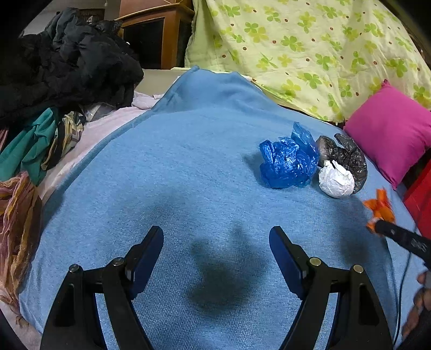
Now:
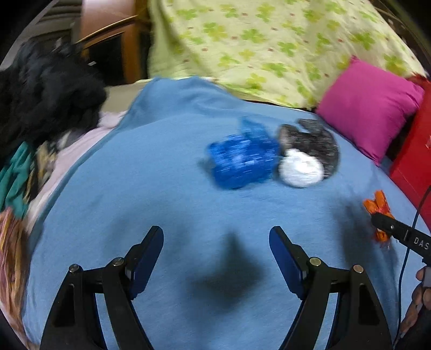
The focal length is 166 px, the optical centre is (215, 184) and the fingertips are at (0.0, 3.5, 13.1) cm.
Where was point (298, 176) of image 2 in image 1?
[335, 186]
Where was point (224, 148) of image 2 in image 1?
[276, 148]
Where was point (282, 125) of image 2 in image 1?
[322, 136]
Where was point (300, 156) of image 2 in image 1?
[338, 168]
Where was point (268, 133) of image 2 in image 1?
[312, 142]
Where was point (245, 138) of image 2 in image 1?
[294, 142]
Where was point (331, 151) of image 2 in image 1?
[361, 168]
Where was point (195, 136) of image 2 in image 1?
[235, 131]
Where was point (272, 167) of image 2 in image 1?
[311, 174]
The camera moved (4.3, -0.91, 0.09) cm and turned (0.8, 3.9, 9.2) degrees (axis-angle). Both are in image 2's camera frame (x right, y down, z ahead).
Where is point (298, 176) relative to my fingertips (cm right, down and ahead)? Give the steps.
In image 1: (335, 186)
Lens distortion: too large to triangulate
Depth: about 19.3 cm
Right of the camera: about 10.7 cm
Down from the camera: about -1.1 cm
Offset = (right, down, depth) - fingertips = (10.7, -1.1, 19.3) - (0.0, 3.5, 13.1) = (10.7, -4.6, 6.2) cm
Between the fingers? no
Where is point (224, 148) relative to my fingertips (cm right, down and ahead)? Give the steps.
In image 1: (276, 148)
Lens distortion: too large to triangulate
Depth: about 19.7 cm
Right of the camera: about 1.2 cm
Down from the camera: about -4.4 cm
Offset = (right, down, depth) - fingertips = (1.2, -4.4, 19.7) - (0.0, 3.5, 13.1) = (1.2, -7.9, 6.6) cm
Between the fingers? no
